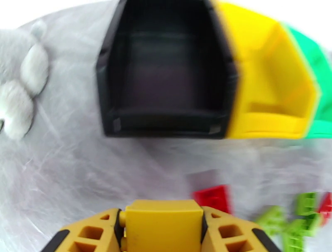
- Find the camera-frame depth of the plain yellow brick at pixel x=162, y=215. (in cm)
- 7.1 cm
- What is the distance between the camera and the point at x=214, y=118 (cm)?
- 15.2 cm
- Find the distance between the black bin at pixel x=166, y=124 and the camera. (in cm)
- 15.4 cm
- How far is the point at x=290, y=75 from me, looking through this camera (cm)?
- 17.8 cm
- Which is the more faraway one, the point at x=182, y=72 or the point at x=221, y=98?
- The point at x=182, y=72
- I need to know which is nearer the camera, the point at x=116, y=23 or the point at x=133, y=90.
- The point at x=116, y=23
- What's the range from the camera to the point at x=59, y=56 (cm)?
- 22.1 cm
